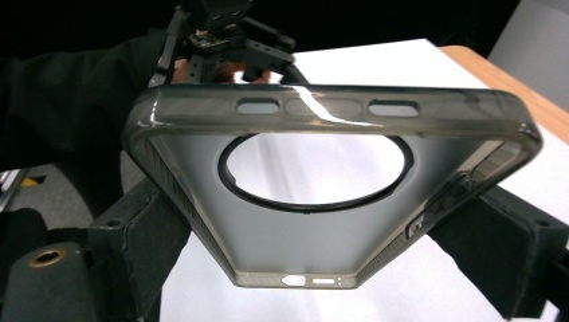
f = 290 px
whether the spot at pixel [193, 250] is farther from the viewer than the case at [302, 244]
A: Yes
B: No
A
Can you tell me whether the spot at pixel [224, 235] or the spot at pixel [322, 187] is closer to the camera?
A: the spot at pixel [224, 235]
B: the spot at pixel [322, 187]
A
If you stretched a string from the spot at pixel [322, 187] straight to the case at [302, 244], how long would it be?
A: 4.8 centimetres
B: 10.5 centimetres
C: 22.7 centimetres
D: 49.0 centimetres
C
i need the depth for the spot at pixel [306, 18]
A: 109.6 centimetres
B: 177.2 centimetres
A
